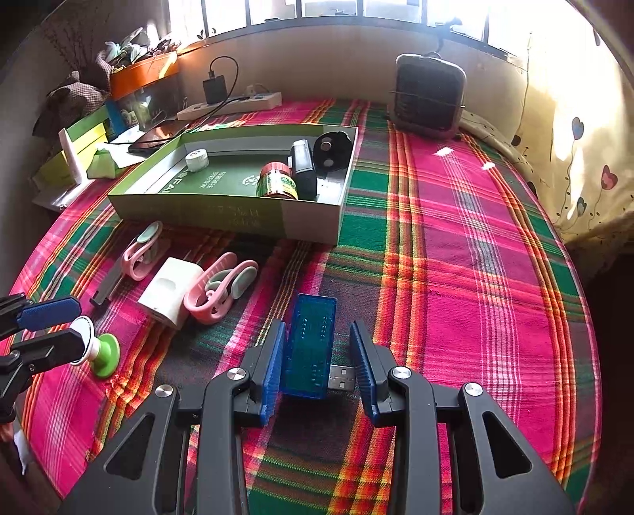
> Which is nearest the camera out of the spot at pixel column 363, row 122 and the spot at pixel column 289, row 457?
The spot at pixel column 289, row 457.
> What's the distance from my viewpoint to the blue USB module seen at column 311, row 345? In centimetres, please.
11.2 cm.
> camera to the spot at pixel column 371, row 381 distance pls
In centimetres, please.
7.6 cm.
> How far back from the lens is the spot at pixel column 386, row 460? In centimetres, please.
8.4 cm.
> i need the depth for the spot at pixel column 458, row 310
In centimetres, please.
13.3 cm.
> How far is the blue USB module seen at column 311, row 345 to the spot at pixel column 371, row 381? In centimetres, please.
4.2 cm.
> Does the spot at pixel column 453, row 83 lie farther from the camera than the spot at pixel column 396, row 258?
Yes.
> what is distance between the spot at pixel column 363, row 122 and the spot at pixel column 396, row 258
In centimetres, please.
30.2 cm.
